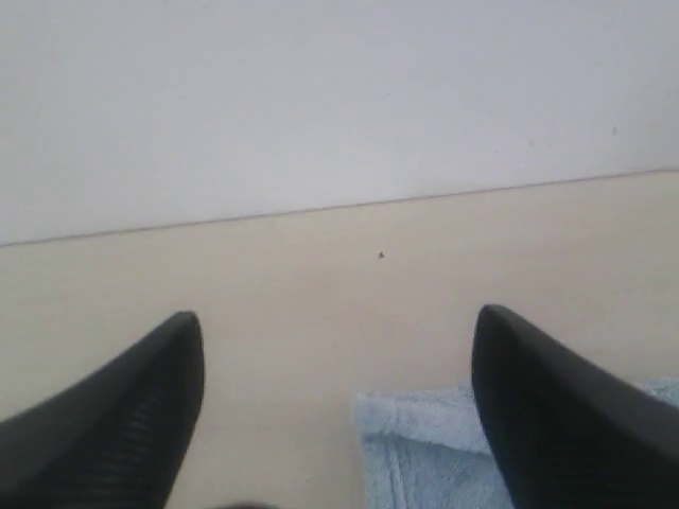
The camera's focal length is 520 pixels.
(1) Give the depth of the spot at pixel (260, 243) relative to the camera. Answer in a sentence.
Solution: Relative to the camera, the spot at pixel (260, 243) sits at a depth of 409 mm.
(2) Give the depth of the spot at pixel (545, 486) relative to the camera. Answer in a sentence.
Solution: Relative to the camera, the spot at pixel (545, 486) sits at a depth of 80 mm.
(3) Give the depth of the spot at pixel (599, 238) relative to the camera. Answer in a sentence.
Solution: Relative to the camera, the spot at pixel (599, 238) sits at a depth of 361 mm.
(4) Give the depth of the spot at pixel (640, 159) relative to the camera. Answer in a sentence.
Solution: Relative to the camera, the spot at pixel (640, 159) sits at a depth of 364 mm.
